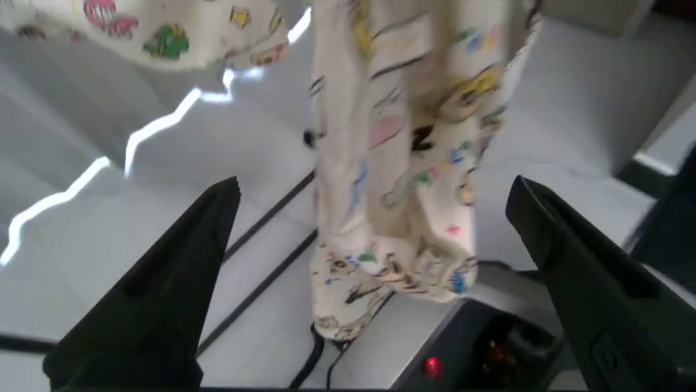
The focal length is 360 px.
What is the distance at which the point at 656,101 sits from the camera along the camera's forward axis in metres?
1.087

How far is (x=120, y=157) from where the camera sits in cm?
116.3

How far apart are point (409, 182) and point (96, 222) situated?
3.745 feet

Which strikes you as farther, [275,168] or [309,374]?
[275,168]

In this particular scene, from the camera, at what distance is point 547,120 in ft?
3.566

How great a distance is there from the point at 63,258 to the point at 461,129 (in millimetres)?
1203

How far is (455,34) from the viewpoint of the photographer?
0.167 m

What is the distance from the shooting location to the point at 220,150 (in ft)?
3.807

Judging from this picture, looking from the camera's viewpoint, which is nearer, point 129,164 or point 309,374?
point 309,374

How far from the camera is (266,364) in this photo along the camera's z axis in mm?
818

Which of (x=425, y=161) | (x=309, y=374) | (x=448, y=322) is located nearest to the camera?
(x=425, y=161)

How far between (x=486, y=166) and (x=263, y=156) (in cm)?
68.3

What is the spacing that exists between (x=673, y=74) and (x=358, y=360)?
1.361m

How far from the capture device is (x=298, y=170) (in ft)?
3.578

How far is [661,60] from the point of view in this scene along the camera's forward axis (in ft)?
3.813

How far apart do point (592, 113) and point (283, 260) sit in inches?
40.94

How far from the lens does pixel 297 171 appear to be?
1.089m

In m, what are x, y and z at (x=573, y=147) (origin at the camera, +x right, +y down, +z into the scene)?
(0.678, -0.155, 1.035)

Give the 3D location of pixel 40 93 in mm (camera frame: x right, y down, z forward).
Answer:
(-807, -285, 927)

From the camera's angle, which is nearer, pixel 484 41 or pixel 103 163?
pixel 484 41

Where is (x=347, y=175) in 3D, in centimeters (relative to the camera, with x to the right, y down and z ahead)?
(0.1, -1.0, 14.7)

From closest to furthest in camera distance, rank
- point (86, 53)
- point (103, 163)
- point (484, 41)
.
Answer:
point (484, 41)
point (86, 53)
point (103, 163)

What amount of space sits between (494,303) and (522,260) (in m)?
0.361
